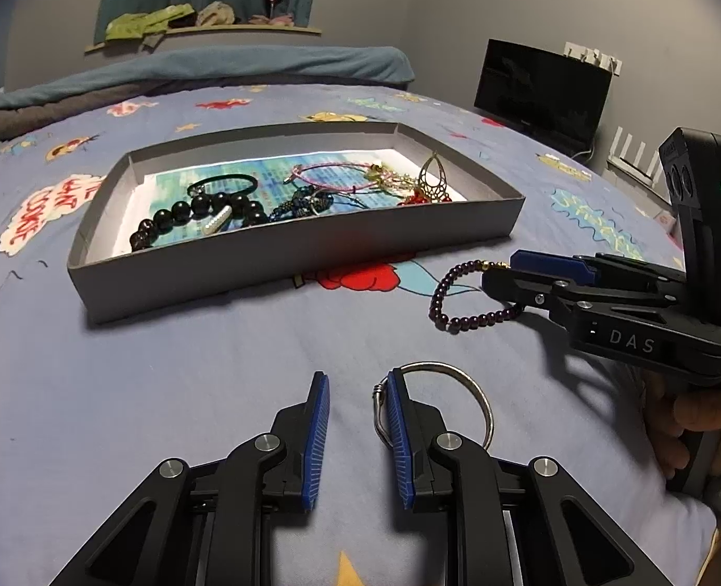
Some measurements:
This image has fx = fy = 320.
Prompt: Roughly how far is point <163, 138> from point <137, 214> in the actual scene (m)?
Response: approx. 0.257 meters

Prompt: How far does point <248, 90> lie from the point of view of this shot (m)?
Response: approx. 0.734 meters

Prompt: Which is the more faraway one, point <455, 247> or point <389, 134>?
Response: point <389, 134>

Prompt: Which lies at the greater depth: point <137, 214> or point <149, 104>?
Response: point <149, 104>

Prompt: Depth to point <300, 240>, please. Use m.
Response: approx. 0.150 meters

